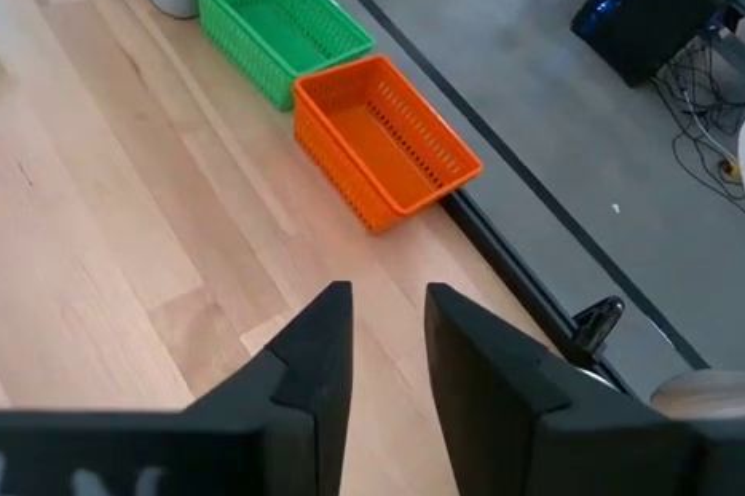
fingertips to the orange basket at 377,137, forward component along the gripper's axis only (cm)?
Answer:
about 42.5 cm
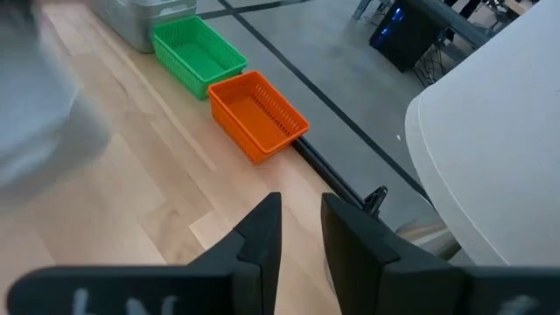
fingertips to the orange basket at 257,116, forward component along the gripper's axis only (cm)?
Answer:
about 44.1 cm
